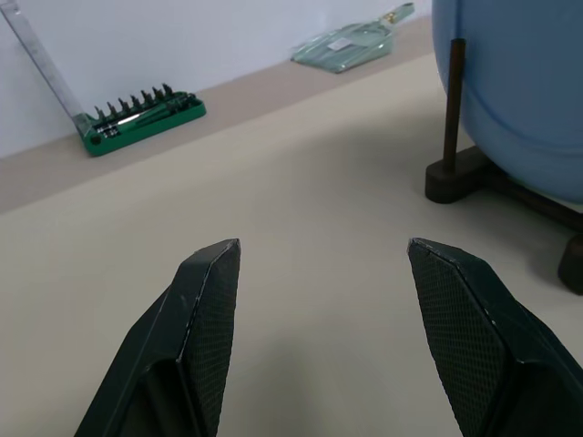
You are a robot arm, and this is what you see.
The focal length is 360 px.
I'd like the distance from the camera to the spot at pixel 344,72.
51.7 cm
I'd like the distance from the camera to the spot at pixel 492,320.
6.3 cm
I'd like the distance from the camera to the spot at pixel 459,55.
18.8 cm
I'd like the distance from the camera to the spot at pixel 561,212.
18.4 cm
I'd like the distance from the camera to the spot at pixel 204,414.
6.5 cm
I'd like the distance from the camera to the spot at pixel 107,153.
43.9 cm
